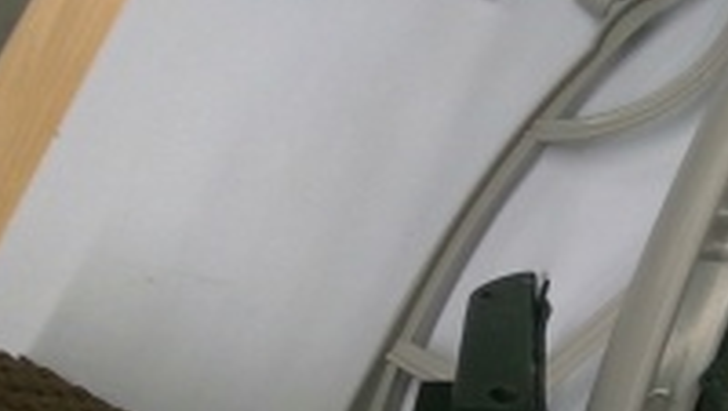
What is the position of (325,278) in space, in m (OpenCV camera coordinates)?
(-0.015, 0.031, 0.337)

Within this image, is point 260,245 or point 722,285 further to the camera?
point 260,245

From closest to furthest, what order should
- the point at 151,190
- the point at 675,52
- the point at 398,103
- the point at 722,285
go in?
the point at 722,285 < the point at 675,52 < the point at 398,103 < the point at 151,190

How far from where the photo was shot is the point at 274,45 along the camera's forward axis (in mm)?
396

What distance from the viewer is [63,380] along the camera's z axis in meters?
0.372

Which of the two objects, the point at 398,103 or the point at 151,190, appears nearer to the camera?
the point at 398,103

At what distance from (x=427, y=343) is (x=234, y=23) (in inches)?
7.70

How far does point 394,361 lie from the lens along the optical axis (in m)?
0.298

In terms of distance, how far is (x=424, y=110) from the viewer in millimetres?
346

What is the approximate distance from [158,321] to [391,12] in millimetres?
173

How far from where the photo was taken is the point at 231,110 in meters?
0.394

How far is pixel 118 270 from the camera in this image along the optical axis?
0.388 metres

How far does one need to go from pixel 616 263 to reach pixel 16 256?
0.291 metres

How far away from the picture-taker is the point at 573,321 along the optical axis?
28.3cm

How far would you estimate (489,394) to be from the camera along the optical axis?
79mm

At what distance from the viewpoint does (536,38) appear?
1.098 feet

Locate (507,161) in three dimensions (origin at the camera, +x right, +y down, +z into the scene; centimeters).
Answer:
(5.8, -1.7, 31.4)

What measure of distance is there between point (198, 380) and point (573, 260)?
6.56 inches

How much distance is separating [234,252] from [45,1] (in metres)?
0.238

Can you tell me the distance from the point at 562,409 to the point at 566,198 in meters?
0.083

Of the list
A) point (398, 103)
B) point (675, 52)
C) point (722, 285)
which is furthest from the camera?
point (398, 103)

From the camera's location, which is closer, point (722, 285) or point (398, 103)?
point (722, 285)

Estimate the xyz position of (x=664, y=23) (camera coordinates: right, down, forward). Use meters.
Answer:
(0.121, -0.074, 0.311)
